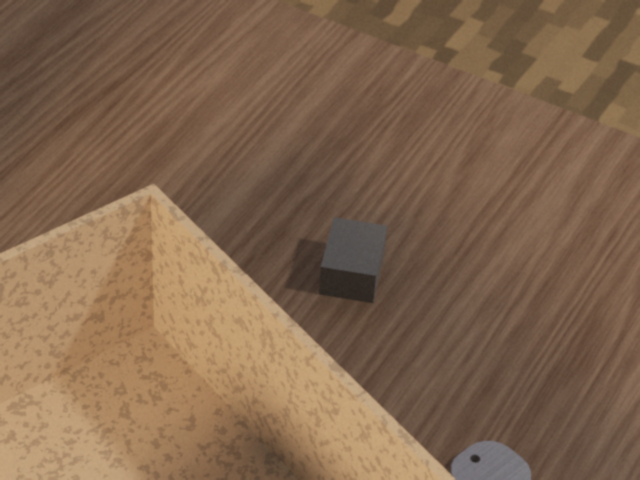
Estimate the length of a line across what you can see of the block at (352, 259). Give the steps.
Actual size ≈ 2.4 cm
Endpoints: (324, 255), (381, 264)
Size in the image = sqrt((381 - 324)^2 + (264 - 255)^2) = 58 px
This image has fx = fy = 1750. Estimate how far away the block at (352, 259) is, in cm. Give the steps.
Depth = focal length * actual size / size in the image = 1750 * 2.4 / 58 = 72.4 cm
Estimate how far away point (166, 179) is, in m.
0.774
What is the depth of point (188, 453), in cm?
65.8
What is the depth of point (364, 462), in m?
0.602
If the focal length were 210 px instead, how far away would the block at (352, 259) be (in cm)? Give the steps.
Depth = focal length * actual size / size in the image = 210 * 2.4 / 58 = 8.7 cm
